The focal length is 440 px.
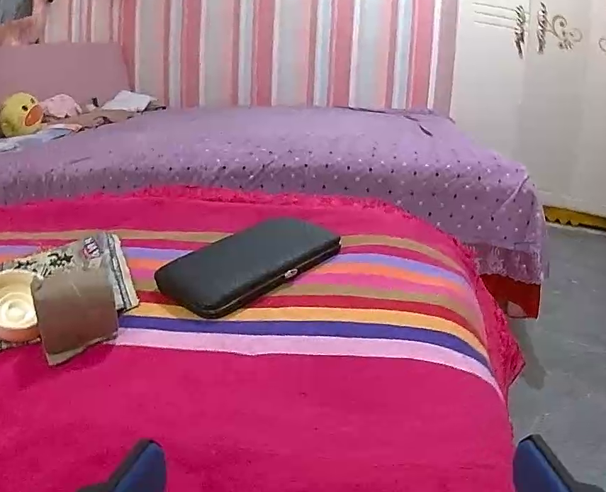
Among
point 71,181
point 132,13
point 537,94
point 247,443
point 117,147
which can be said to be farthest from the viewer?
point 132,13

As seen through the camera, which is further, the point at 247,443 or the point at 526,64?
the point at 526,64

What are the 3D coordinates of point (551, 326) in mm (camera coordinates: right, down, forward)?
(803, 240, 1237)

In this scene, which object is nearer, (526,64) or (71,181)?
(71,181)

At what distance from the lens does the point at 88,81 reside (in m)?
2.486

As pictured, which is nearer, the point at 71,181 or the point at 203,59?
the point at 71,181

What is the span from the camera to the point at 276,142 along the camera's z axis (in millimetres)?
1152

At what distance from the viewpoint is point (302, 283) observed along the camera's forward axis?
34.1 cm

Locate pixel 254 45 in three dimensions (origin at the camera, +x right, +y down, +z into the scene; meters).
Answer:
(-0.349, -1.400, 2.808)

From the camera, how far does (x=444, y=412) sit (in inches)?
8.33

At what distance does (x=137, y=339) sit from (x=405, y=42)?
9.482 ft

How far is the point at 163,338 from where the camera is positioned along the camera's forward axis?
276 mm

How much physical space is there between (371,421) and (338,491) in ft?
0.157

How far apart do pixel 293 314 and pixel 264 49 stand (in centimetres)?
289.6

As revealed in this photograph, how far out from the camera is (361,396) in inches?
8.76

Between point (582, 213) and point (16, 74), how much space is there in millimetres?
3288

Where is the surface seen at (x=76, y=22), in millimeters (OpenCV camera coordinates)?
(-1534, -1566, 2399)

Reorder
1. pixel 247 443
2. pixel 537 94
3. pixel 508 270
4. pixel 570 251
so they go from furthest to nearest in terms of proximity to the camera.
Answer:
1. pixel 537 94
2. pixel 570 251
3. pixel 508 270
4. pixel 247 443

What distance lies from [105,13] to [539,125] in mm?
3012

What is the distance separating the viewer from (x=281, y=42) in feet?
9.119

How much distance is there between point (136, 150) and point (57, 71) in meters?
1.627

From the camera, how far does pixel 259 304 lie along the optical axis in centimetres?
31.5

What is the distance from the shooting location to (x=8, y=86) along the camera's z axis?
1.789 metres
